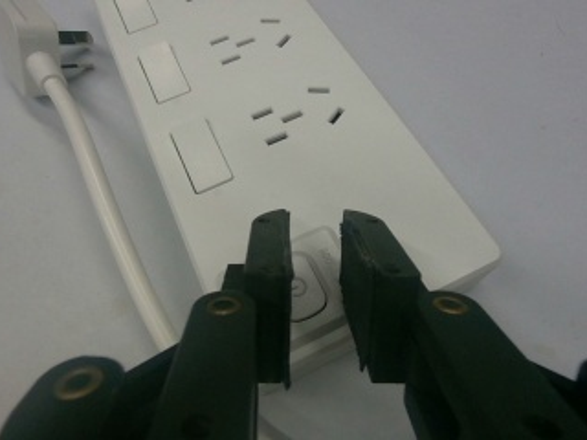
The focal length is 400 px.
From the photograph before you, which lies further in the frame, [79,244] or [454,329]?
[79,244]

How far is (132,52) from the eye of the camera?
160mm

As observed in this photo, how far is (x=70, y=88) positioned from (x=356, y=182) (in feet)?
0.485

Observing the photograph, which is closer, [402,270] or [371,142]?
[402,270]

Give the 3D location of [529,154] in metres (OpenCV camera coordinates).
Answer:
(0.094, -0.026, 0.162)

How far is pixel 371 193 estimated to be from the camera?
12.8 centimetres

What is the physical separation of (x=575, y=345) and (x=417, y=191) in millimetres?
71

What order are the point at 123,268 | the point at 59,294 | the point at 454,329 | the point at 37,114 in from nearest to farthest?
the point at 454,329 < the point at 123,268 < the point at 59,294 < the point at 37,114

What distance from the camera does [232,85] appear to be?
0.491 ft

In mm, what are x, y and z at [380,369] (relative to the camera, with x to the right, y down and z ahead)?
(16, 28, 75)

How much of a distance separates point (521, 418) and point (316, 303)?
59 mm

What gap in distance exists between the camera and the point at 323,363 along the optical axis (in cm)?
12.1

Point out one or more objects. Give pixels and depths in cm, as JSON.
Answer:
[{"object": "plug", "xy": [21, 43], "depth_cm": 15.4}, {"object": "rounded power button", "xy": [310, 279], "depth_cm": 10.1}]

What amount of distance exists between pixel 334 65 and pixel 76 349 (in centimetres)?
13.8

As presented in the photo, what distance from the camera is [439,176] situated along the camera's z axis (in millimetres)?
130

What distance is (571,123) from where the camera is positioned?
168mm

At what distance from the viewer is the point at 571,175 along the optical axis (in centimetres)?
15.8

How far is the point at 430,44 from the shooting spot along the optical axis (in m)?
0.191
